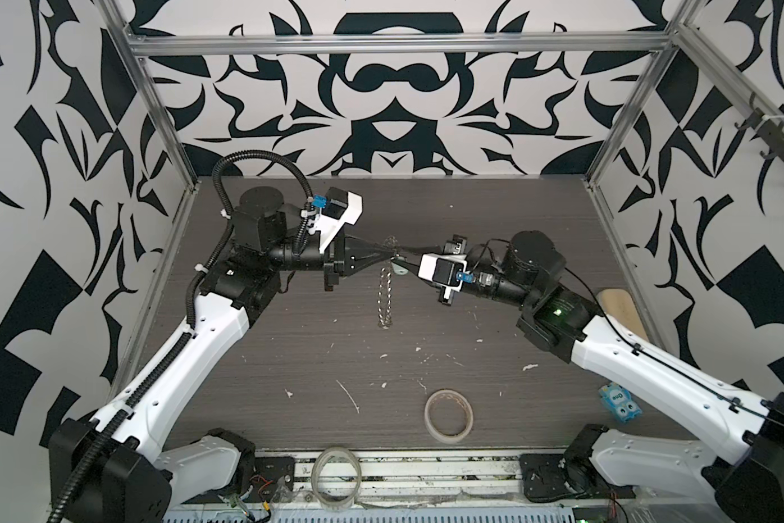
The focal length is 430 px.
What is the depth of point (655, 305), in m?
1.031
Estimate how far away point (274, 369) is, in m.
0.892
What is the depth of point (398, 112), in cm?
110.9
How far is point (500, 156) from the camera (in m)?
1.227
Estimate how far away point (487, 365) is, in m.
0.892
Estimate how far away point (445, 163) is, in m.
1.240
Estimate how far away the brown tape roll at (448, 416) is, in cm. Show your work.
Endpoints: (423, 416), (473, 416)
Physical span ≈ 10.0 cm
Span in pixels = 473 - 423 = 50 px
Distance from the camera = focal length * physical span / span in pixels = 430 * 10.0 / 50 = 86.0 cm
